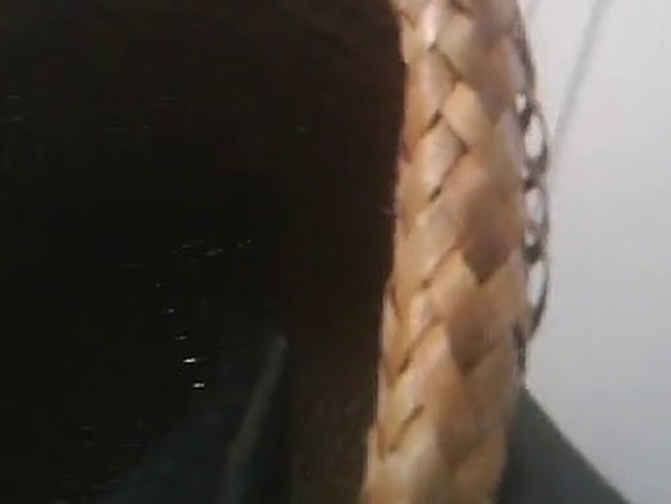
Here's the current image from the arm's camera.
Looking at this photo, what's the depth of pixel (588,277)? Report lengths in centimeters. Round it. 110 cm
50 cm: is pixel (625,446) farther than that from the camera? yep
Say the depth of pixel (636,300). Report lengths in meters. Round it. 1.09 m
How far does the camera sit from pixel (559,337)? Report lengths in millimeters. 1143 mm
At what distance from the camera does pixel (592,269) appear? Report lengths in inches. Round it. 43 in
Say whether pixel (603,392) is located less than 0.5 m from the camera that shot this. nope
